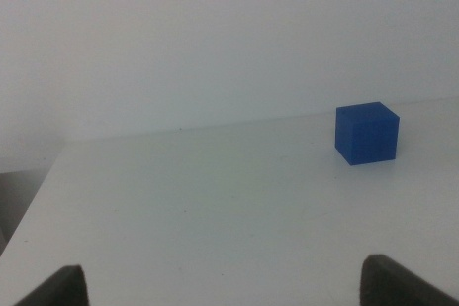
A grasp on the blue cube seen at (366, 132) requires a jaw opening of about 2.7 in.
